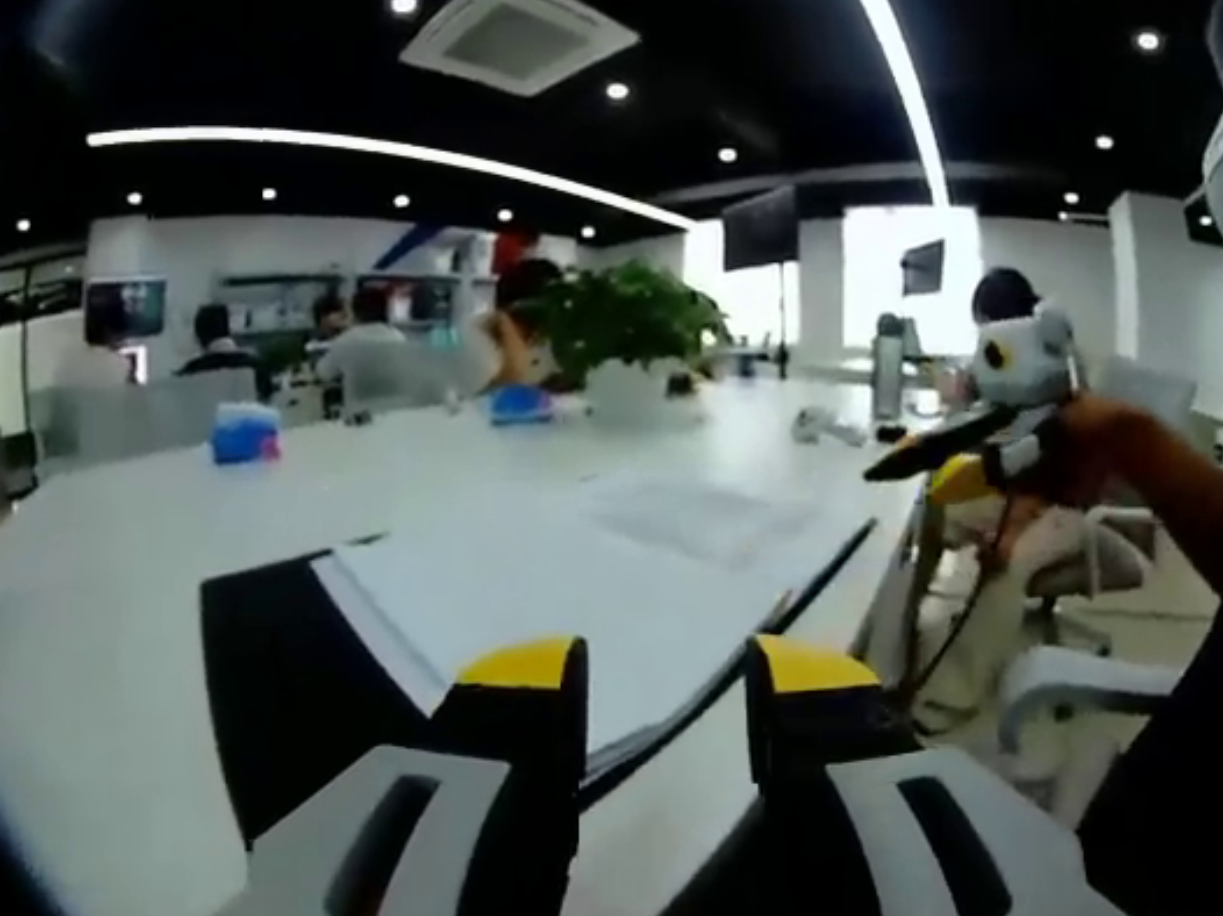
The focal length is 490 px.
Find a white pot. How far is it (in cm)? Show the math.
Location: (626, 391)
Opposite edges: (587, 395), (666, 392)
Size in pixels = sqrt((666 - 587)^2 + (395 - 392)^2) = 79 px
Actual size: about 14.9 cm
Depth = focal length * actual size / size in pixels = 490 * 14.9 / 79 = 92.4 cm
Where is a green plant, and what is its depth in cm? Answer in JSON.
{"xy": [631, 310], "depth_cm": 81.2}
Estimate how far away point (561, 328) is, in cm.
84.7
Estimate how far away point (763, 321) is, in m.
5.15
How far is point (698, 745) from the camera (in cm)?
17.4
